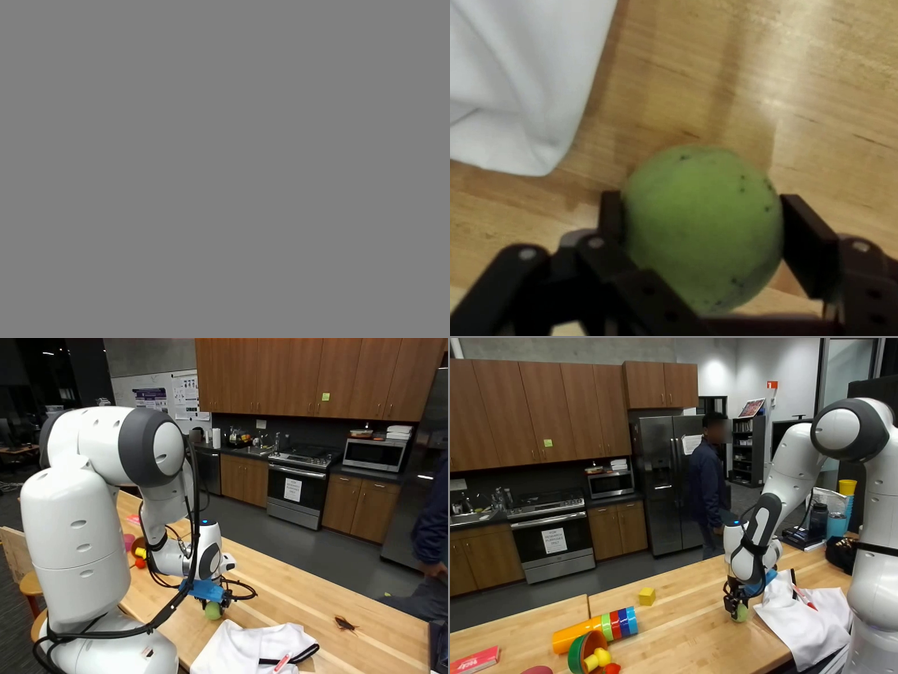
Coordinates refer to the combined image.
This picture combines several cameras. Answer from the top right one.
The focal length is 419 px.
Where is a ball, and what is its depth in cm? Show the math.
Location: (703, 223)
Edge pixels: (638, 167), (772, 275)
Apparent span = sqrt((772 - 638)^2 + (275 - 167)^2) = 172 px
Actual span ≈ 6.1 cm
Distance from the camera = focal length * actual span / apparent span = 419 * 6.1 / 172 = 14.9 cm
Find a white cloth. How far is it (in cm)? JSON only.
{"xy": [460, 52], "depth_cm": 14.9}
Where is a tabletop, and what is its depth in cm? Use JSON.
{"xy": [889, 80], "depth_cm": 17.8}
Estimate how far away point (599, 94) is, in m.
0.181
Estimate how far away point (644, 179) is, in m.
0.151
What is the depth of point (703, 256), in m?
0.137
